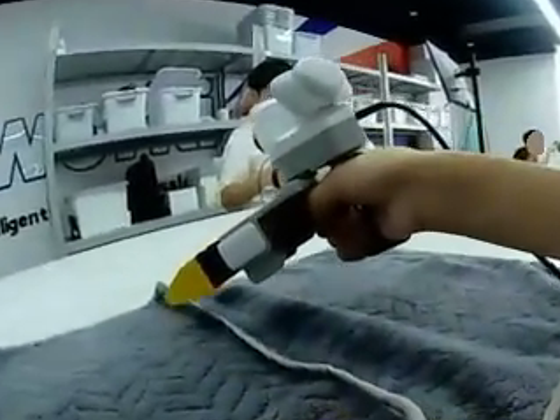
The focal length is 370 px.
Input: Is pixel 109,385 nearer the camera than pixel 151,217 is? Return JSON.
Output: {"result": true}
Input: Is pixel 201,206 nearer the camera than pixel 353,385 is? Return JSON.
Output: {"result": false}
Input: Is pixel 374,176 nearer the camera than pixel 193,206 is? Return JSON.
Output: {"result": true}
Input: What depth would a depth sensor at the camera report for pixel 134,125, in m? A rough figure will do. Return JSON.
Output: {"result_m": 2.1}
Input: Estimate the real-world distance between pixel 193,206 and pixel 353,385. In m, please. A rough figure will do. Return JSON.
Output: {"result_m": 2.6}
